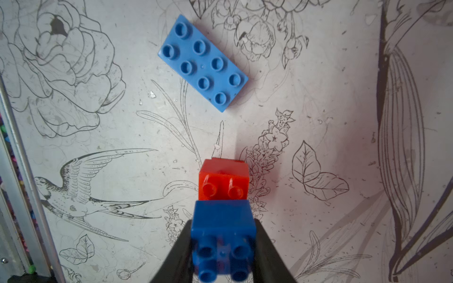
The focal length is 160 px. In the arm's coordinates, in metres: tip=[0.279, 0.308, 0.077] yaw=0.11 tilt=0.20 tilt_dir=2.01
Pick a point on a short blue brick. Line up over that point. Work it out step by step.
Short blue brick: pixel (223, 220)
Where the gripper would land: (223, 229)
Gap right in the picture: about 0.001 m
Gap up in the picture: about 0.015 m
Picture right, in the arm's axes = (cos(yaw), sin(yaw)) = (cos(0.11), sin(0.11)) = (0.994, 0.110)
Picture up, in the arm's axes = (-sin(yaw), cos(yaw)) = (-0.110, 0.994)
Move = gap right * picture right + gap up * picture up = 0.001 * (0.994, 0.110) + 0.015 * (-0.110, 0.994) = (-0.001, 0.015) m
New position = tip + move = (0.279, 0.308) + (-0.001, 0.015) = (0.278, 0.323) m
Distance to move = sqrt((-0.001)^2 + 0.015^2) = 0.015 m
Lined up before the move (within 0.02 m)? 0.015 < 0.02, so yes
